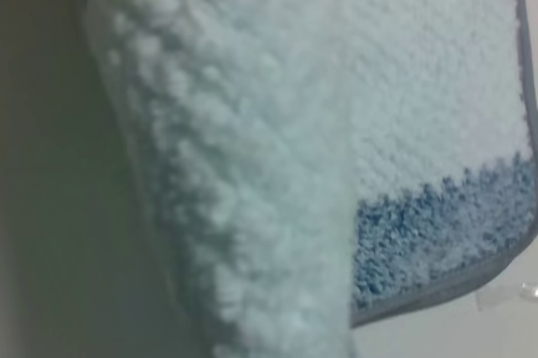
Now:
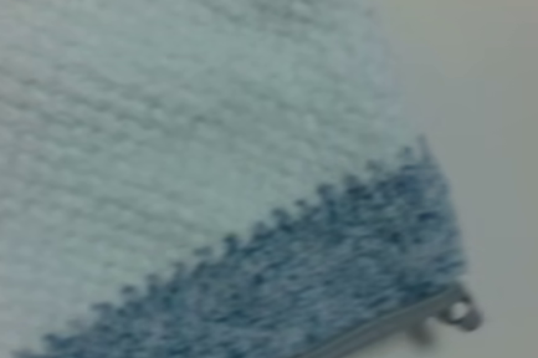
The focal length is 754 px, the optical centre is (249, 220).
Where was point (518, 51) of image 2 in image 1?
out of view
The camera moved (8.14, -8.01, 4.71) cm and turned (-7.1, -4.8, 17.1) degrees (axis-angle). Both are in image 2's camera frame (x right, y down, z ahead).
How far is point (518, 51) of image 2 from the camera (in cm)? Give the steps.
In image 1: out of view, so can't triangulate
Depth by eye: about 26.8 cm
